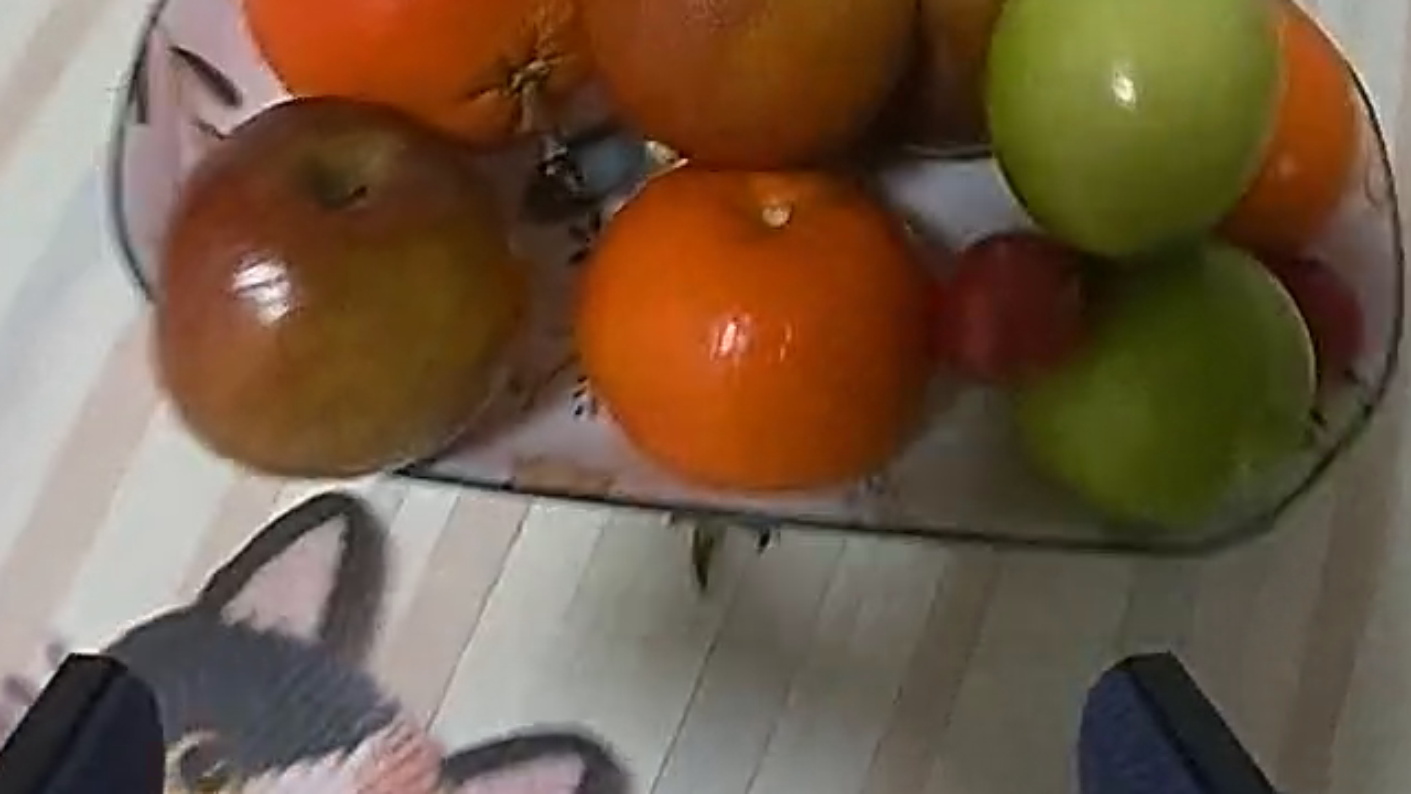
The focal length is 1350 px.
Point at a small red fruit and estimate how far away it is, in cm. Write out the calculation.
Location: (1015, 307)
Endpoints: (1013, 230), (1013, 382)
Span in pixels = 382 - 230 = 152 px
Physical span ~ 2.5 cm
Distance = focal length * physical span / span in pixels = 1350 * 2.5 / 152 = 22.2 cm
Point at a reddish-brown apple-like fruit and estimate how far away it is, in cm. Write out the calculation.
Location: (340, 307)
Endpoints: (318, 474), (367, 105)
Span in pixels = sqrt((367 - 318)**2 + (474 - 105)**2) = 372 px
Physical span ~ 6.0 cm
Distance = focal length * physical span / span in pixels = 1350 * 6.0 / 372 = 21.8 cm
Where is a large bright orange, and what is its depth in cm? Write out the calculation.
Location: (757, 318)
Endpoints: (575, 321), (930, 339)
Span in pixels = sqrt((930 - 575)**2 + (339 - 321)**2) = 355 px
Physical span ~ 6.0 cm
Distance = focal length * physical span / span in pixels = 1350 * 6.0 / 355 = 22.8 cm
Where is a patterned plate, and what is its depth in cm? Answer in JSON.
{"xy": [192, 80], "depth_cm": 27.6}
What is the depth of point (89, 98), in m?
0.299
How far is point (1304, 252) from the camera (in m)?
0.263
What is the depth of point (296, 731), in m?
0.248
